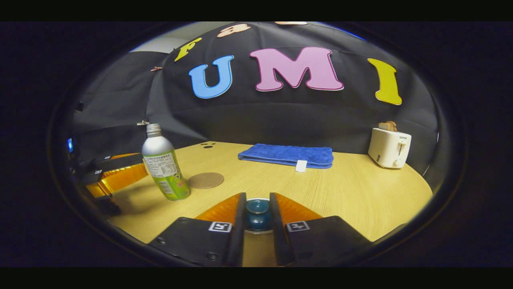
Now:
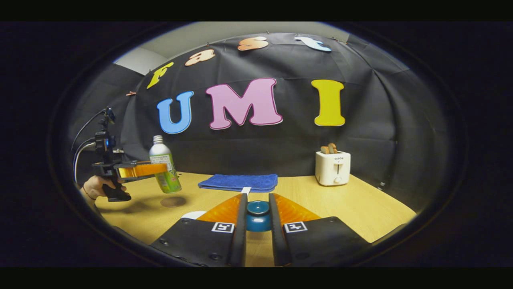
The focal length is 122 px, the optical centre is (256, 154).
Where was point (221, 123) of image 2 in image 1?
[270, 85]
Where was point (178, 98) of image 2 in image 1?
[214, 62]
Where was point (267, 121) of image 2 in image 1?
[327, 86]
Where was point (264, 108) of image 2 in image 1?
[322, 73]
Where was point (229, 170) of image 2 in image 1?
[277, 139]
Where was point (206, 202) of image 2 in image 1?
[253, 177]
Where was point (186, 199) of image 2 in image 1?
[223, 173]
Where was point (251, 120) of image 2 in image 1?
[308, 83]
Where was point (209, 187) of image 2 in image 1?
[253, 158]
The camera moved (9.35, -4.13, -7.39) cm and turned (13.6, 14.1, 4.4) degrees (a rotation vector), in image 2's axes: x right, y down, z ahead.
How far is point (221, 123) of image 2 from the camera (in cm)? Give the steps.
Match in image 1: (270, 85)
Lens distortion: too large to triangulate
Estimated depth ~ 52.0 cm
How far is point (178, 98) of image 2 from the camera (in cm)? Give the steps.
Match in image 1: (214, 62)
Lens distortion: too large to triangulate
Estimated depth ~ 50.1 cm
